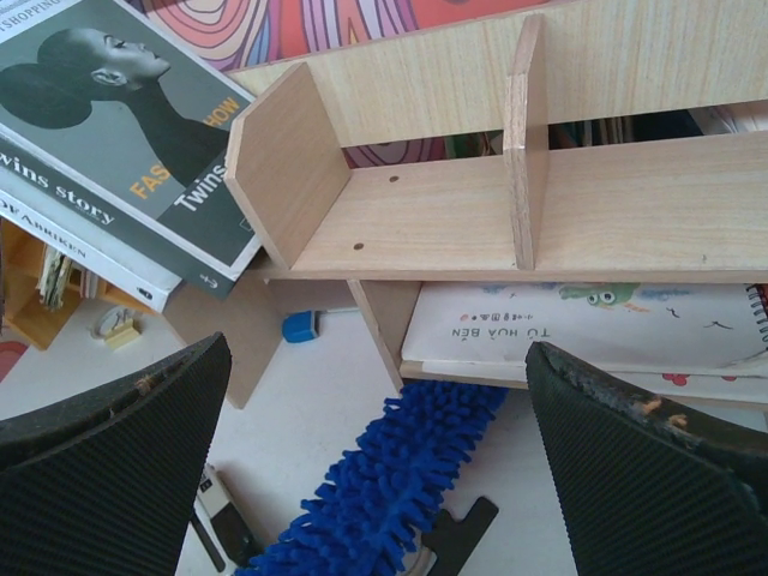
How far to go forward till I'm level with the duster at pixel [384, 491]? approximately 1.1 inches
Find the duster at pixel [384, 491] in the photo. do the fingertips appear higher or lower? higher
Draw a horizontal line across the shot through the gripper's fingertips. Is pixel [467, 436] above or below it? below
